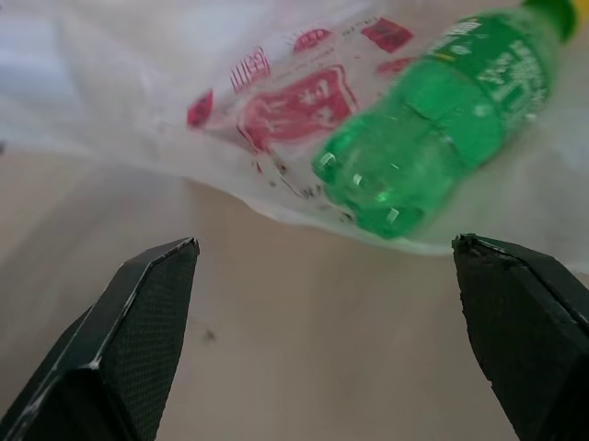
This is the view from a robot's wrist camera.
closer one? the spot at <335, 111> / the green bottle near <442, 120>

the green bottle near <442, 120>

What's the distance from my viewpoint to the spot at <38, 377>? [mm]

56 millimeters

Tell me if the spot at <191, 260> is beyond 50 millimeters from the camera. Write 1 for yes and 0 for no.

1

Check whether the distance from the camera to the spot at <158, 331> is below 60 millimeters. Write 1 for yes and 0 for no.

0

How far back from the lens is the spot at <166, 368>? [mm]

76 millimeters

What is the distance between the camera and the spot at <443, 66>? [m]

0.145 meters

